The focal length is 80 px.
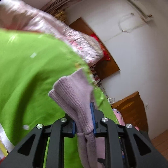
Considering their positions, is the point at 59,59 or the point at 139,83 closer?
the point at 59,59

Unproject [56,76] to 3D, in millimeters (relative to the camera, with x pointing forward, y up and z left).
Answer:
(165, 16, 59)

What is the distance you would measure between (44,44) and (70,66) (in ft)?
0.337

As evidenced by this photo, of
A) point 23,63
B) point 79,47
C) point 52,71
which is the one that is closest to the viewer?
point 23,63

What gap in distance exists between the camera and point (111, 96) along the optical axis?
1.665 meters

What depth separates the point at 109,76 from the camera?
156.8 centimetres

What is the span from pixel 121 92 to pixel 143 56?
931 millimetres

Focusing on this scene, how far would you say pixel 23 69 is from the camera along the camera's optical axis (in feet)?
0.377

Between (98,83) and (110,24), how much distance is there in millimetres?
1291

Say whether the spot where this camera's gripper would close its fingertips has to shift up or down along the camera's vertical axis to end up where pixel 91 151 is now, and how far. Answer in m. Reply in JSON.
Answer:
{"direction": "down", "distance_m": 0.052}

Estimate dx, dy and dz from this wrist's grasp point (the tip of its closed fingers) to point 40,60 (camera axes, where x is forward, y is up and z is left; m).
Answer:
(0.018, 0.088, 0.094)

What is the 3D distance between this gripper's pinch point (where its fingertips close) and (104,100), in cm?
30.5

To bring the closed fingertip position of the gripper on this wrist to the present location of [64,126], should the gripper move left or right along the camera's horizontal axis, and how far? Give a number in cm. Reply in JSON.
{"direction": "left", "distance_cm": 2.2}

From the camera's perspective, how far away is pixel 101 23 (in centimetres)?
131.0

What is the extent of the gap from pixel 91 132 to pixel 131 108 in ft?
5.898

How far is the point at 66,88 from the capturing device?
3.06 inches

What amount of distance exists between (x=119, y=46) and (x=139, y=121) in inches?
73.71

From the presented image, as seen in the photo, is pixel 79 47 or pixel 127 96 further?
pixel 127 96

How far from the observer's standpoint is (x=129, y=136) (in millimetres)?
51

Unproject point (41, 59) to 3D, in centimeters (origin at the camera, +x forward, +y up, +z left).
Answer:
(15.1, 5.2, 9.2)

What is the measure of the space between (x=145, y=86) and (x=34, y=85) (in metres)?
1.957

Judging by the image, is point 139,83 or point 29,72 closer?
point 29,72

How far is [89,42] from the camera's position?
1.108 metres

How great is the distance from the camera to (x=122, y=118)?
1.532 metres

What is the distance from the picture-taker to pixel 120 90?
1586 millimetres

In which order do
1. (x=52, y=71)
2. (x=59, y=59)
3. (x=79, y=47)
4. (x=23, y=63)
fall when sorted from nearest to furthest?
(x=23, y=63)
(x=52, y=71)
(x=59, y=59)
(x=79, y=47)

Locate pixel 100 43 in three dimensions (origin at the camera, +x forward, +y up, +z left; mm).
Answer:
(1335, 744, -305)
